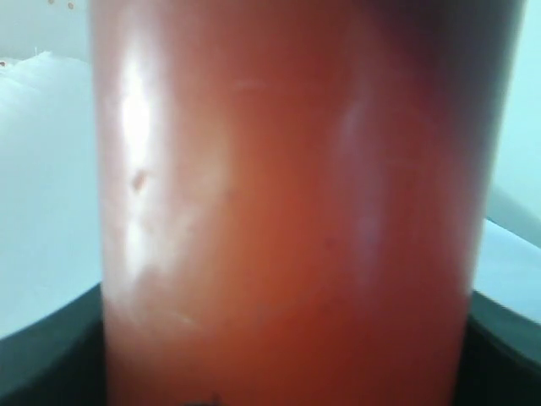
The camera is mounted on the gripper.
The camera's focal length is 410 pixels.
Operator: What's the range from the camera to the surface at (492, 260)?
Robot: 528 millimetres
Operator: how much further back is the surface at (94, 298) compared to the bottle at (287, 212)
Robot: 30 millimetres
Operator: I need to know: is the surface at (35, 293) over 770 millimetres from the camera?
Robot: no
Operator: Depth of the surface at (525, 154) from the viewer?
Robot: 399 millimetres
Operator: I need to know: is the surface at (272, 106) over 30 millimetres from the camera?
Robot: yes
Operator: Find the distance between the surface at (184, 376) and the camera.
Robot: 71 millimetres
